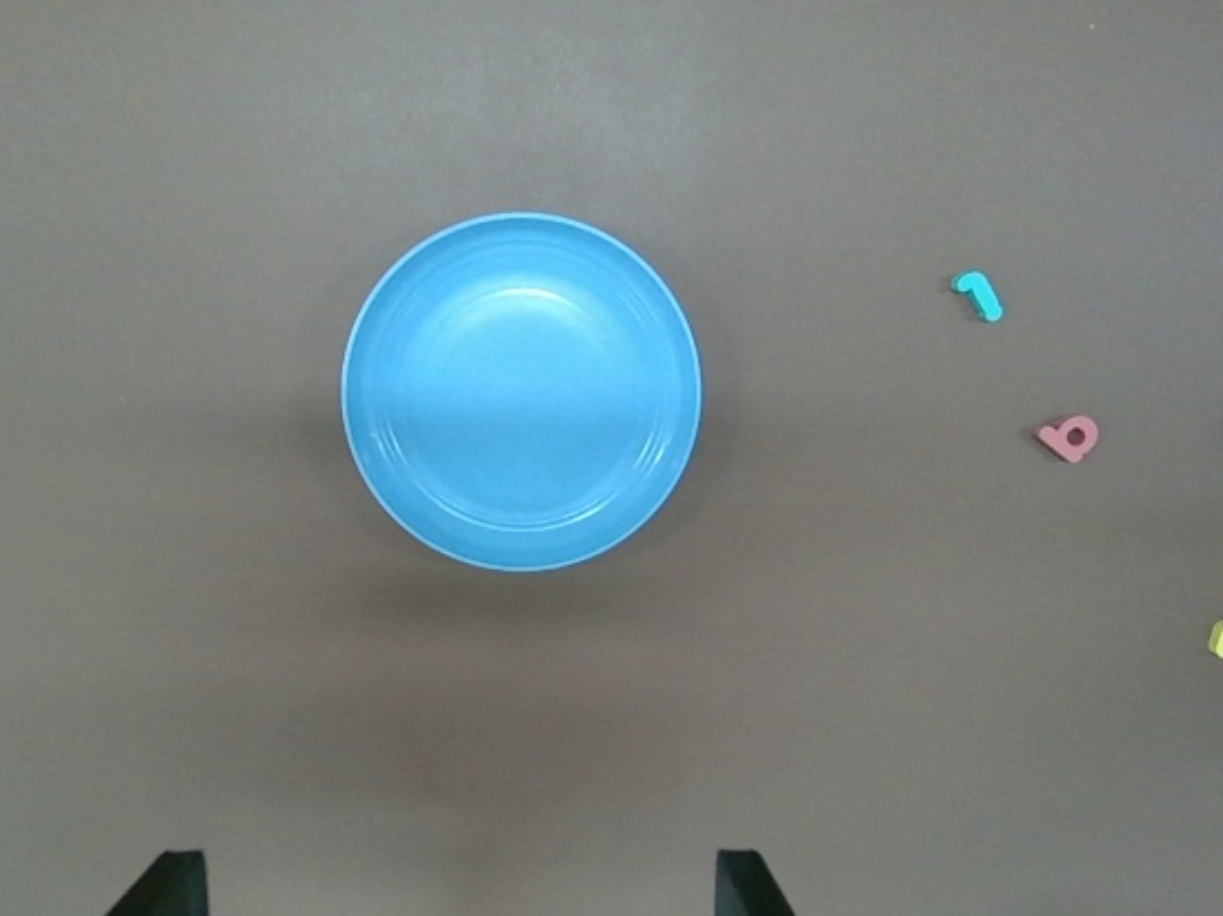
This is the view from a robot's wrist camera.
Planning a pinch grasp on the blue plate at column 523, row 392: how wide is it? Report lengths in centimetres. ~19.8 cm
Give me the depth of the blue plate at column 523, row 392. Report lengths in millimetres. ~492 mm
